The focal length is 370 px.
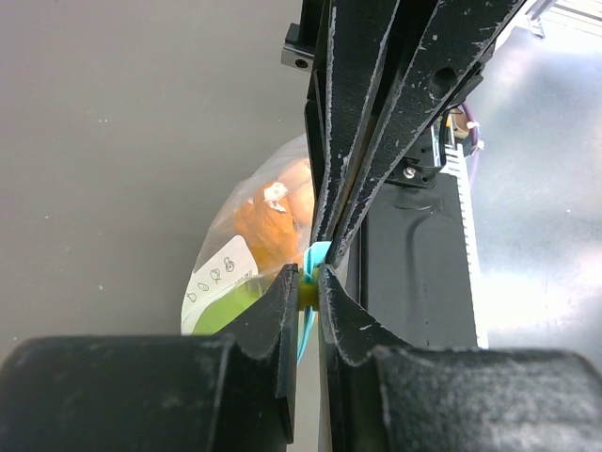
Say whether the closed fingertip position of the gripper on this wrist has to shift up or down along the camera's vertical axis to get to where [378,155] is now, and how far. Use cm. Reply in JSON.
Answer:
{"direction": "up", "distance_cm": 4.3}

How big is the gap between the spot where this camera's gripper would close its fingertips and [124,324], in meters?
0.22

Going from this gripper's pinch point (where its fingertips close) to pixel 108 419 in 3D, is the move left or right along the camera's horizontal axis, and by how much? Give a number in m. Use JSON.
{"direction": "left", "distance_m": 0.017}

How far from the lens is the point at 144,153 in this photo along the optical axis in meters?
0.36

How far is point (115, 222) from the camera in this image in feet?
1.07

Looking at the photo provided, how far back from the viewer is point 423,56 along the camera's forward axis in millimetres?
106

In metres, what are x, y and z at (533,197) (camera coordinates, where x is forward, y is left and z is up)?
(0.456, -0.286, 0.037)

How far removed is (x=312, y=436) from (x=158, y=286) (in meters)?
0.18

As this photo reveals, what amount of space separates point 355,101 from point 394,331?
0.897 feet

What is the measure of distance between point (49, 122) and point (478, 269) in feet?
1.50

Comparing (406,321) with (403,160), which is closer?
(406,321)

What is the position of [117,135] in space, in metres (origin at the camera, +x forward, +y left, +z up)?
(0.359, 0.186, 0.090)

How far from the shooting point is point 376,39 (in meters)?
0.11

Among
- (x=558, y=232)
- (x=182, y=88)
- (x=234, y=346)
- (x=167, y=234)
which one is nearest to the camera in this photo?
(x=234, y=346)

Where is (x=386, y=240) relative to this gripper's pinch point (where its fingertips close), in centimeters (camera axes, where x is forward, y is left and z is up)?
(23.2, -8.2, 0.5)

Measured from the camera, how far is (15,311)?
28.0 centimetres

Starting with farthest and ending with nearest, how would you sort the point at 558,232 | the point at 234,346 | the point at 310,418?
the point at 558,232 > the point at 310,418 > the point at 234,346

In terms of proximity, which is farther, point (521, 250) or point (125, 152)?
point (521, 250)

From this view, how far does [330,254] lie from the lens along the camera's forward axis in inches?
5.67

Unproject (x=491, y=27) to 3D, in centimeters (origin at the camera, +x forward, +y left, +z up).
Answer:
(9.9, -5.0, 5.4)

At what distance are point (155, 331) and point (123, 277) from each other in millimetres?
54

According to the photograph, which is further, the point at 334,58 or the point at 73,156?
the point at 73,156

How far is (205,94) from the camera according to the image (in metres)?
0.40

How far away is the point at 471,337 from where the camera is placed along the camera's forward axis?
359 millimetres

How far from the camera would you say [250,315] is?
0.305 feet

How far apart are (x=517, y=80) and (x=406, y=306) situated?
41.8 centimetres

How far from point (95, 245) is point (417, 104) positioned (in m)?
0.30
